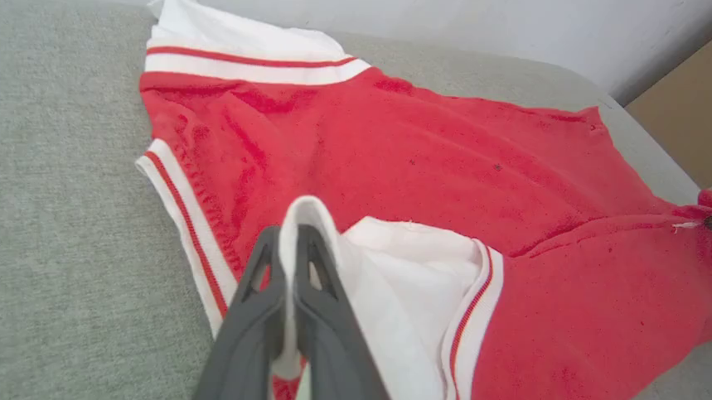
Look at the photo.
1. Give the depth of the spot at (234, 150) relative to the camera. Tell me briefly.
Around 7.7in.
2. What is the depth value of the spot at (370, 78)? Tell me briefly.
Close to 11.9in.
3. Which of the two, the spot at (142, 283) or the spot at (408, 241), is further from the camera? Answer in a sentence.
The spot at (408, 241) is farther.
